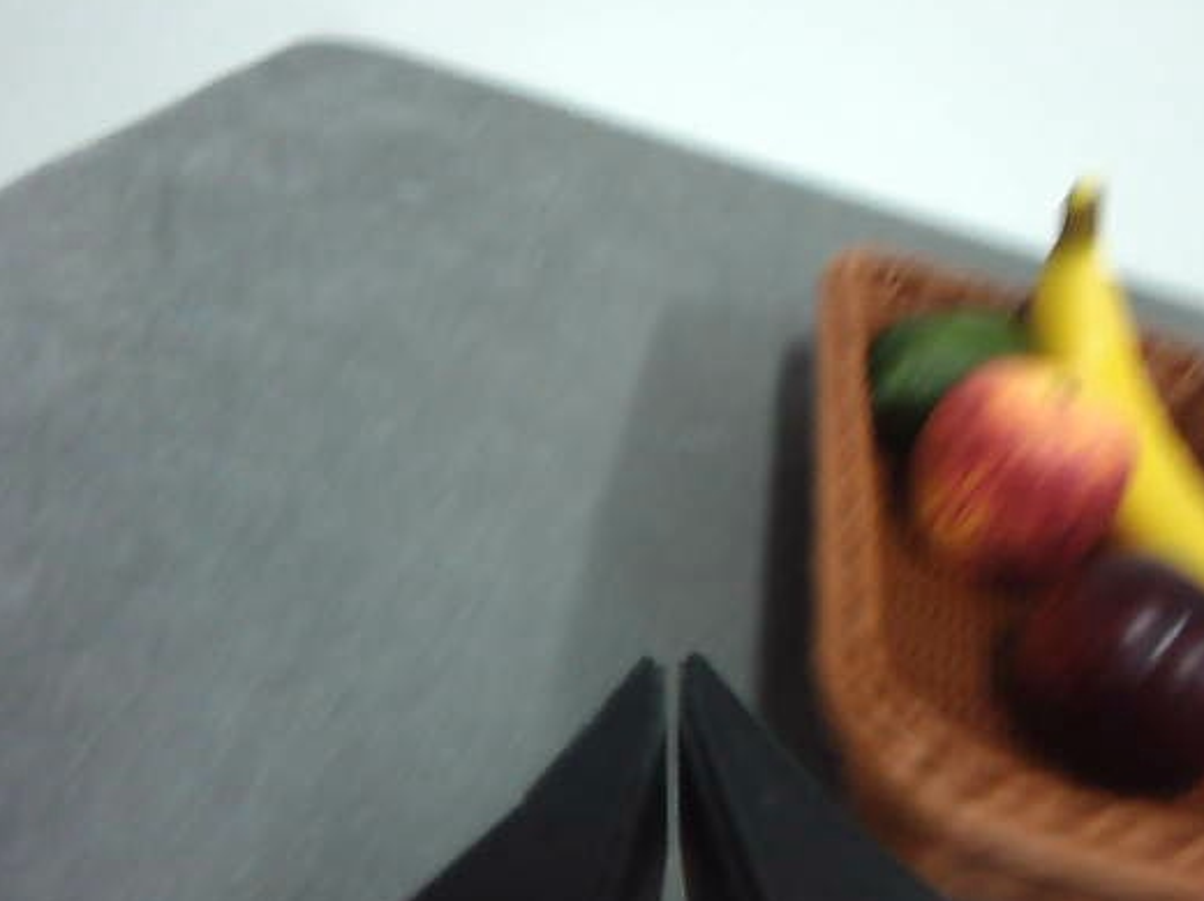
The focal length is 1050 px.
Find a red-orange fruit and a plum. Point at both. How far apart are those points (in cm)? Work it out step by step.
Red-orange fruit: at (1020, 470), depth ≈ 33.2 cm
Plum: at (1135, 673), depth ≈ 26.6 cm
Gap across the image ≈ 5.0 cm
Depth gap = 33.2 - 26.6 = 6.6 cm
Distance = sqrt(gap across the image^2 + depth gap^2) = sqrt(5.0^2 + 6.6^2) = 8.3 cm
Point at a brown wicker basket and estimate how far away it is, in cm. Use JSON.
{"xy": [934, 793], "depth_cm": 21.8}
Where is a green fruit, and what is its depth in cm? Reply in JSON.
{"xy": [939, 359], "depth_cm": 40.1}
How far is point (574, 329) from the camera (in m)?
0.461
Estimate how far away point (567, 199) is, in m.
0.587
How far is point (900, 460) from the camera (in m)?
0.411
